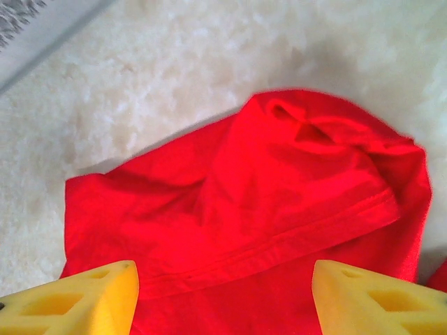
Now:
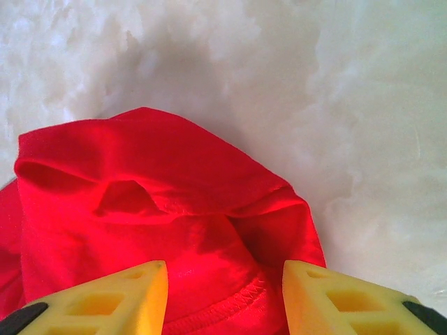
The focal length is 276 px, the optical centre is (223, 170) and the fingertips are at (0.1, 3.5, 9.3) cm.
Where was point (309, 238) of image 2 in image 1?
[419, 181]
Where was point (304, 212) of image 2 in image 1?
[419, 160]
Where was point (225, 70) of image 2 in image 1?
[366, 78]
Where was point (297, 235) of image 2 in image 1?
[411, 178]
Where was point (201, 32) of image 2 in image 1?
[352, 53]
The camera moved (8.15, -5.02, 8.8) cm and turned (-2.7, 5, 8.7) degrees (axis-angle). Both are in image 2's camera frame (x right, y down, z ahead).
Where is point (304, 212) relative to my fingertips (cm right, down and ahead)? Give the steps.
Same point in image 1: (419, 160)
Lens distortion: small
Corrected for the turn = (419, 160) rotated by (2.7, -5, -8.7) degrees = (381, 122)
Parallax in y = 122 - 212 = -90 px
Pixels from centre = 122 - 170 = -48 px
Depth = (focal length * move down - pixels from centre * move ahead) / parallax = (276 * (-5.02) - (-48) * 8.8) / (-90) = (-1385.52 - (-422.4)) / (-90) = -963.12 / (-90) = 10.7 cm
Right of the camera = (x - centre x) * depth / focal length = (304 - 223) * 10.7 / 276 = 3.1 cm
Down from the camera = (y - centre y) * depth / focal length = (212 - 170) * 10.7 / 276 = 1.6 cm
From the fingertips = (right, down, depth) - fingertips = (3.1, 1.6, 10.7) - (0.1, 3.5, 9.3) = (3.0, -1.9, 1.4) cm
If I closed now, would that point be between the fingertips? no
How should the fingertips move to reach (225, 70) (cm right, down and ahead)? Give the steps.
Same point in image 1: (366, 78)
Lens distortion: small
Corrected for the turn = (366, 78) rotated by (2.7, -5, -8.7) degrees = (323, 49)
Parallax in x = 323 - 225 = 98 px
Pixels from centre = 323 - 223 = 100 px
Depth = (focal length * move right - pixels from centre * move ahead) / parallax = (276 * 8.15 - 100 * 8.8) / 98 = (2249.4 - 880) / 98 = 1369.4 / 98 = 14.0 cm
Right of the camera = (x - centre x) * depth / focal length = (225 - 223) * 14.0 / 276 = 0.1 cm
Down from the camera = (y - centre y) * depth / focal length = (70 - 170) * 14.0 / 276 = -5.1 cm
From the fingertips = (right, down, depth) - fingertips = (0.1, -5.1, 14.0) - (0.1, 3.5, 9.3) = (0.0, -8.6, 4.7) cm
If I closed now, would that point be between the fingertips? no
